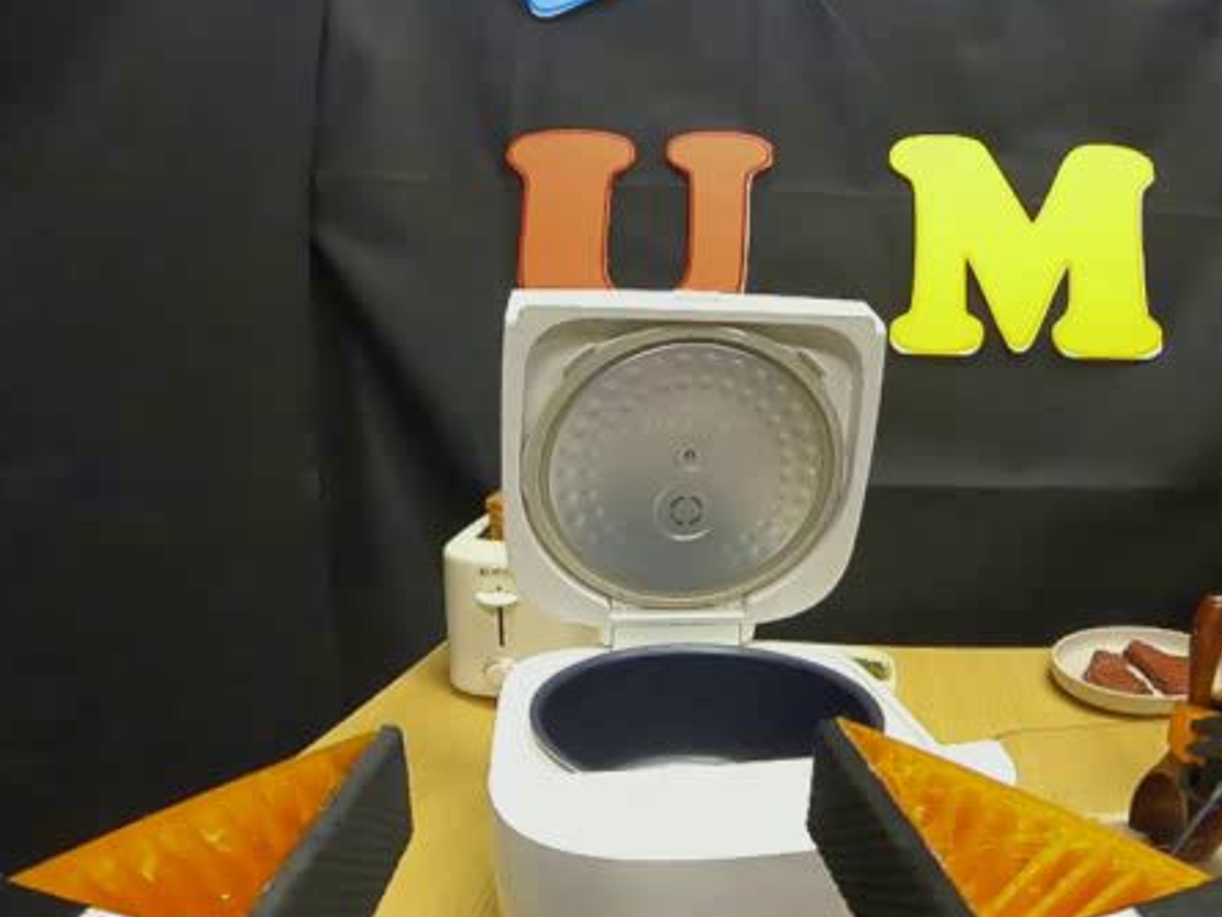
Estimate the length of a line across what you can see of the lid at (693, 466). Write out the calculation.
Actual size ≈ 21.6 cm
Edges: (503, 466), (866, 466)
Apparent size = 866 − 503 = 363 px
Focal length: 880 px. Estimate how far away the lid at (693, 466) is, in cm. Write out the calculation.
Distance = focal length × actual size ÷ apparent size = 880 × 21.6 ÷ 363 = 52.4 cm
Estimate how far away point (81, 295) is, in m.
0.735
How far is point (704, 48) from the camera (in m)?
1.025
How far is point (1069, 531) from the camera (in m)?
0.943
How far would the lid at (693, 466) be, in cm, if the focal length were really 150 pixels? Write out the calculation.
Distance = focal length × actual size ÷ apparent size = 150 × 21.6 ÷ 363 = 8.9 cm
